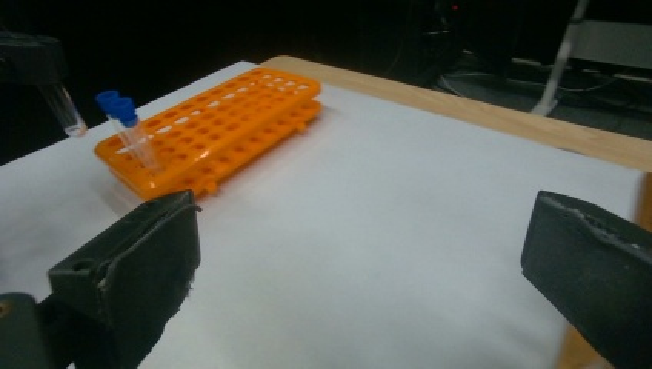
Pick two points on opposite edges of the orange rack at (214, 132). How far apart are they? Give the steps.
Actual size ~ 23.8 cm
Edges: (123, 182), (319, 89)
Size in pixels = sqrt((319 - 123)**2 + (182 - 89)**2) = 217 px
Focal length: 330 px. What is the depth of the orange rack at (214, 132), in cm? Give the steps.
Depth = focal length * actual size / size in pixels = 330 * 23.8 / 217 = 36.2 cm
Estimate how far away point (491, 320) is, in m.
0.222
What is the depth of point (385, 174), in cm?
34.6
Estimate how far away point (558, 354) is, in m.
0.195
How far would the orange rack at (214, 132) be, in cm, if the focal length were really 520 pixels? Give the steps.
Depth = focal length * actual size / size in pixels = 520 * 23.8 / 217 = 57.0 cm
